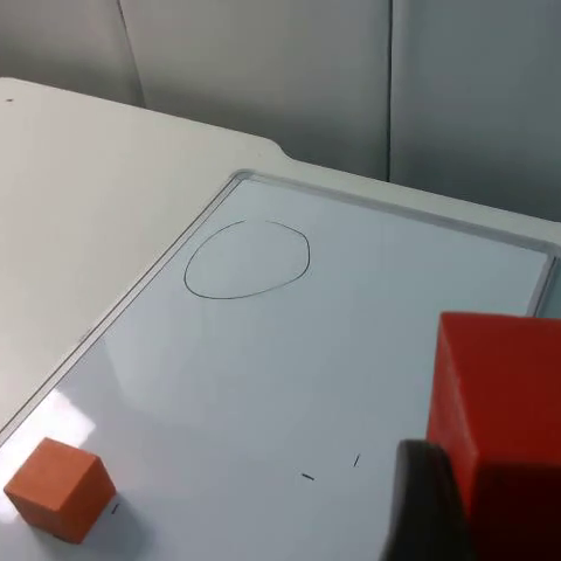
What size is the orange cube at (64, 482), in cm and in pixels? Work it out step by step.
Physical size ≈ 6.8 cm
Edge pixels: (34, 526), (86, 452)
Apparent size = √((86 - 34)² + (526 - 452)²) = 90 px
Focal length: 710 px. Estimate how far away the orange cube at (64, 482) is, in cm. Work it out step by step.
Depth = focal length · physical size / apparent size = 710 · 6.8 / 90 = 53.6 cm
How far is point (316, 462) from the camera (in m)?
0.577
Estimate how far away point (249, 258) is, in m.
0.753
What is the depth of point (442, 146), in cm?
86.5
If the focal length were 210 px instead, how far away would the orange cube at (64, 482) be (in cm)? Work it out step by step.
Depth = focal length · physical size / apparent size = 210 · 6.8 / 90 = 15.9 cm
